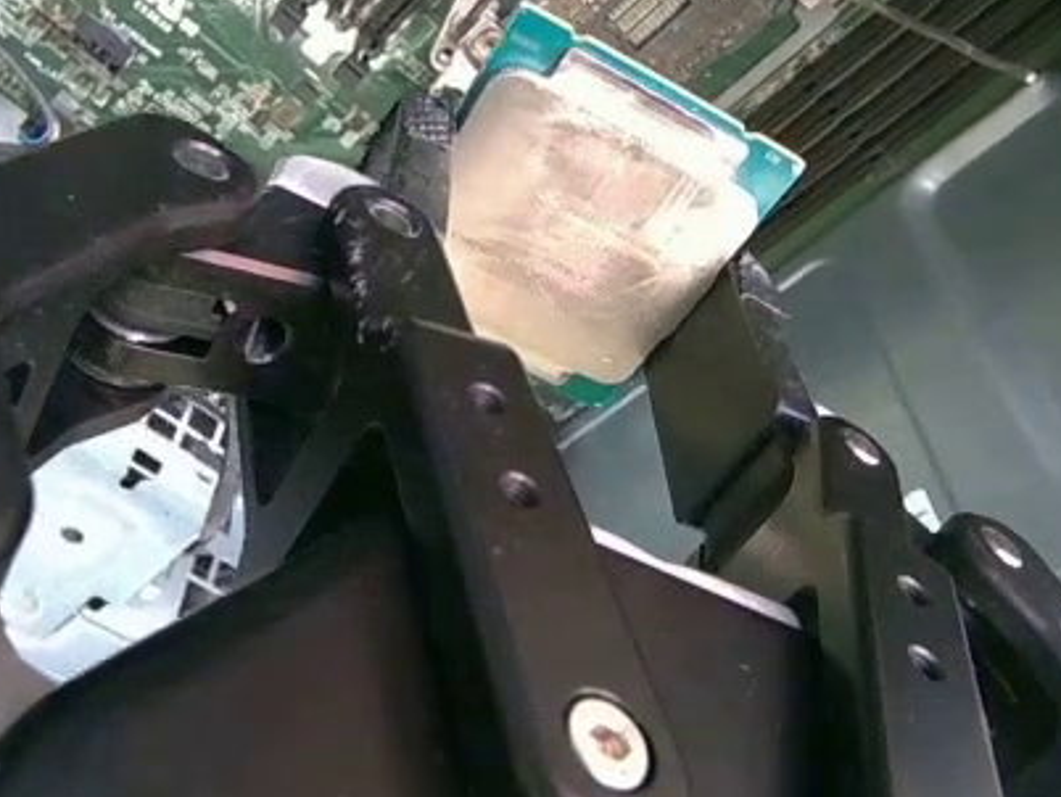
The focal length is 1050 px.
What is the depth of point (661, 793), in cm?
6.1
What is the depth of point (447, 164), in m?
0.131
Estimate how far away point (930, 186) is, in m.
0.298
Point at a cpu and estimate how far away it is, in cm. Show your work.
Location: (587, 228)
Endpoints: (455, 140), (708, 288)
Apparent span = √((708 - 455)² + (288 - 140)²) = 293 px
Actual span ≈ 4.1 cm
Distance from the camera = focal length · actual span / apparent span = 1050 · 4.1 / 293 = 14.7 cm
